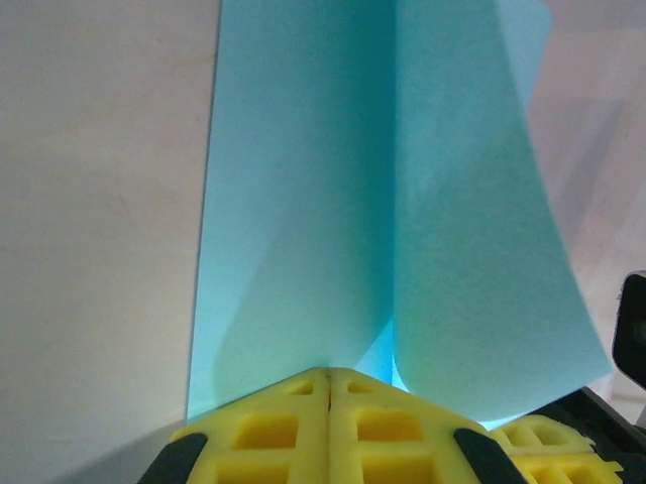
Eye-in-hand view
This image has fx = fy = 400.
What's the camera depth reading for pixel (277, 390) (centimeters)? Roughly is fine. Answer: 8
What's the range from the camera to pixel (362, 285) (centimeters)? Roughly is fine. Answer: 9
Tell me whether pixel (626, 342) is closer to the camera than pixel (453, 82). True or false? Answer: False.
